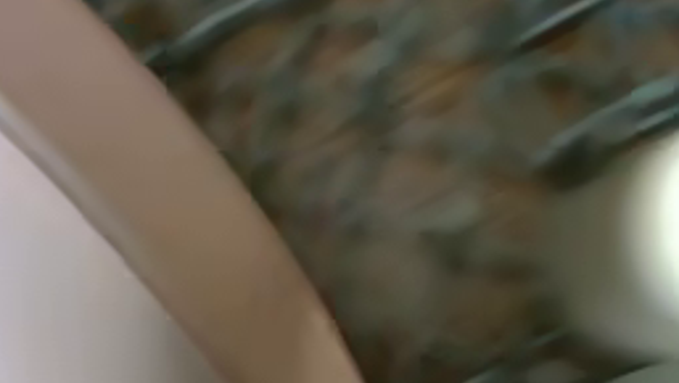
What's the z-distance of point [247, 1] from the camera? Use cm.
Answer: 34.3 centimeters
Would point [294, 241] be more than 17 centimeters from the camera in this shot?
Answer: yes
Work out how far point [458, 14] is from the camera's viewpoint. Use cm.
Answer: 33.8 centimeters
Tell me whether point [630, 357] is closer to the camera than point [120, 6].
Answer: yes
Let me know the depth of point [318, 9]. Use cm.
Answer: 34.4 centimeters
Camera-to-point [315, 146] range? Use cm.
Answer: 33.8 centimeters
